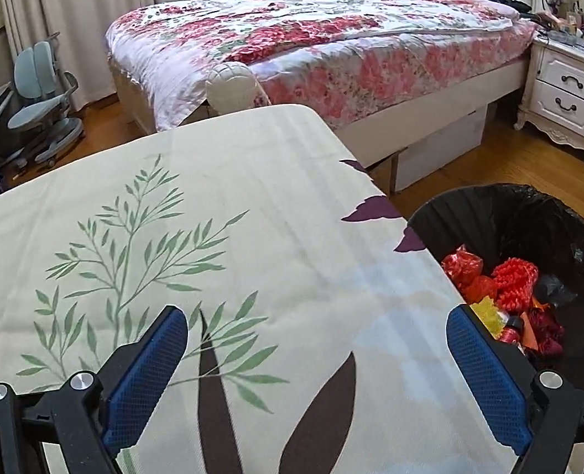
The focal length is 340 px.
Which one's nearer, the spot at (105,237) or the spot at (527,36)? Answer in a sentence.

Out of the spot at (105,237) and the spot at (527,36), closest to the camera is the spot at (105,237).

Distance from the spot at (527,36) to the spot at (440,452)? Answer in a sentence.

From the spot at (440,452) to the spot at (527,36) it is 178.1 cm.

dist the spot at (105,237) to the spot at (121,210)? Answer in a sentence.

The spot at (121,210) lies at a distance from the spot at (105,237) of about 3.3 cm.

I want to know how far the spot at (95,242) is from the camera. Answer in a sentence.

The spot at (95,242) has a depth from the camera of 24.8 cm.

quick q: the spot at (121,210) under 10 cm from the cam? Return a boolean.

False

